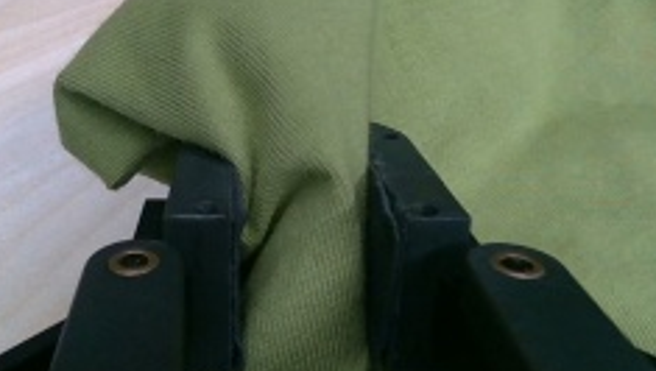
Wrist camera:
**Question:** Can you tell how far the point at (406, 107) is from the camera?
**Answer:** 11.5 cm

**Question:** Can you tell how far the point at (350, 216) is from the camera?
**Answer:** 8.8 cm

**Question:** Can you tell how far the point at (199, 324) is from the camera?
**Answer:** 7.8 cm

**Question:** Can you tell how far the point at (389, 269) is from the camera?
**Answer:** 8.1 cm

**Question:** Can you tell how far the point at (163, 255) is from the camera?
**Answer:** 7.2 cm

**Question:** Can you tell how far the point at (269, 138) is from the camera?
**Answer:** 8.7 cm

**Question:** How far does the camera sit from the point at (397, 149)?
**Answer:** 9.7 cm

